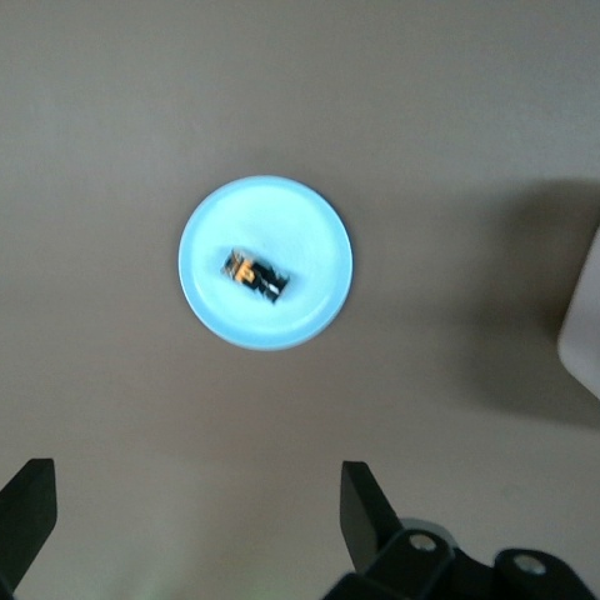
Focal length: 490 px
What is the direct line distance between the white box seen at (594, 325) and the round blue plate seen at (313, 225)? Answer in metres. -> ~0.274 m
